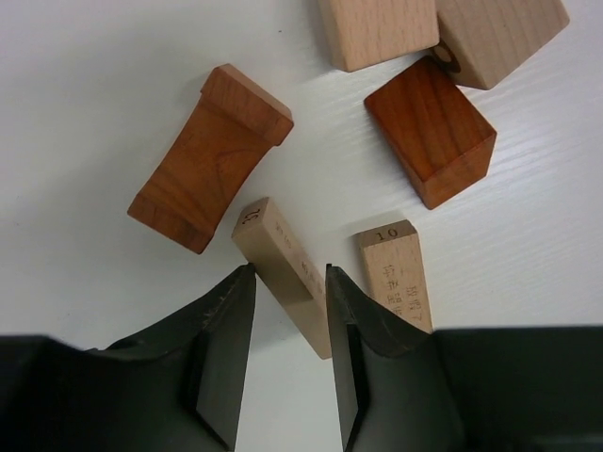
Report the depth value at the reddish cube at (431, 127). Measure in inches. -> 5.2 in
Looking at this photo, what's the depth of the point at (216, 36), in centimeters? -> 13.1 cm
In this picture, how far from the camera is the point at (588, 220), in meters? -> 0.174 m
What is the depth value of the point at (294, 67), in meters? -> 0.137 m
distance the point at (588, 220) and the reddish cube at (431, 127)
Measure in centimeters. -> 10.4 cm
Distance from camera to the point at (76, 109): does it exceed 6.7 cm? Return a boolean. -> true
